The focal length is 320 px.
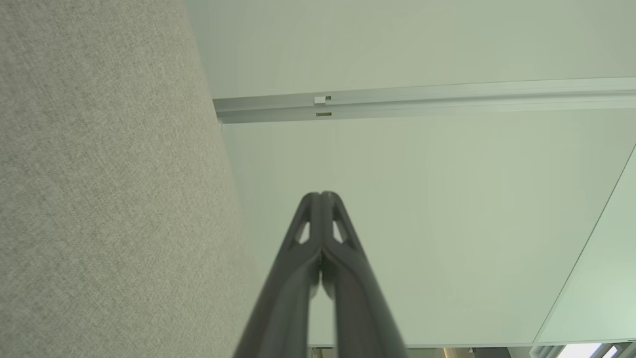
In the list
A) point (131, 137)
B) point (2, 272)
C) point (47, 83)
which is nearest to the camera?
point (2, 272)

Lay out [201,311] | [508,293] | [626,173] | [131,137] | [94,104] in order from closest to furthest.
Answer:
[94,104] < [131,137] < [201,311] < [626,173] < [508,293]

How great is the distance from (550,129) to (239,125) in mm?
700

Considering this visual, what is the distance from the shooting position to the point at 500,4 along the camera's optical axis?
58.7 centimetres

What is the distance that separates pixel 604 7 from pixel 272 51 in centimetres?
61.5

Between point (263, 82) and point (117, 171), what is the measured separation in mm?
518

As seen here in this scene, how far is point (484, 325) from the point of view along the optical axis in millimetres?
1107

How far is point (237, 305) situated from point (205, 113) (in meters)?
0.26

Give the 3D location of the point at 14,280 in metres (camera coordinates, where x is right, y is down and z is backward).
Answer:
(-0.139, 0.046, -0.139)

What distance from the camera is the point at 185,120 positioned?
30.6 cm

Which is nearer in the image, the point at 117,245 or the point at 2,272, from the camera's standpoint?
the point at 2,272

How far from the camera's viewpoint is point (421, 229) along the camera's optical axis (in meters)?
0.90

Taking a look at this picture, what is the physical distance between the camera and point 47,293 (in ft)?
0.51

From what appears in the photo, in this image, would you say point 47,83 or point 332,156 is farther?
point 332,156

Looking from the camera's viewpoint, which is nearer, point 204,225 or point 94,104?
point 94,104

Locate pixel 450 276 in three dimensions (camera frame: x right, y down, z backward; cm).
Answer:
(40.9, 30.1, -99.0)

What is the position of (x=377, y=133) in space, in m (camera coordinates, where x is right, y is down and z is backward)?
(0.139, -0.107, -0.749)

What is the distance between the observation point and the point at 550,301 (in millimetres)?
1023

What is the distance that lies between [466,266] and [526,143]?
0.41 metres

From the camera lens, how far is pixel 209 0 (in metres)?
0.60

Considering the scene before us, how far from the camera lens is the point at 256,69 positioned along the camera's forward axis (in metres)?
0.67

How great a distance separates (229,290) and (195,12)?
1.710ft

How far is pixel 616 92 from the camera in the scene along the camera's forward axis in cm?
63.7
